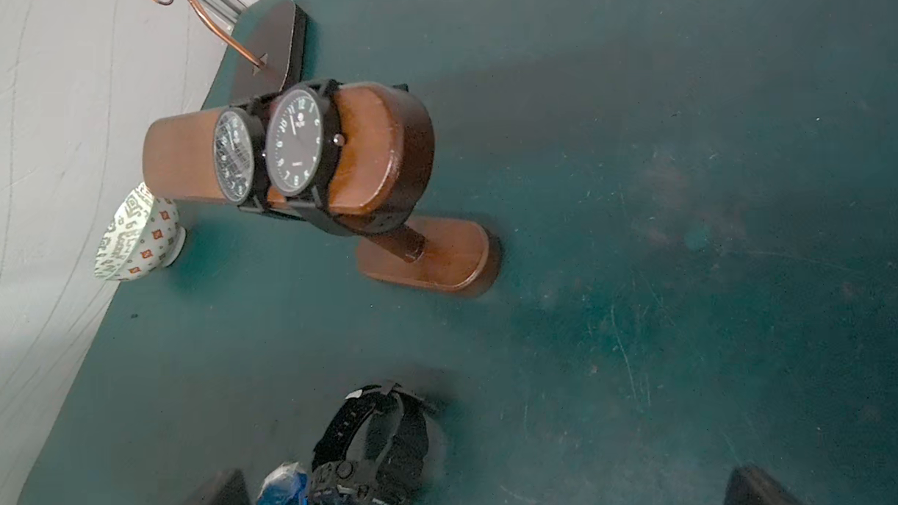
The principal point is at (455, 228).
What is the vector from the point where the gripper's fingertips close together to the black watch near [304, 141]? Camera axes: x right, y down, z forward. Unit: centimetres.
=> (-6.9, -7.9, 9.9)
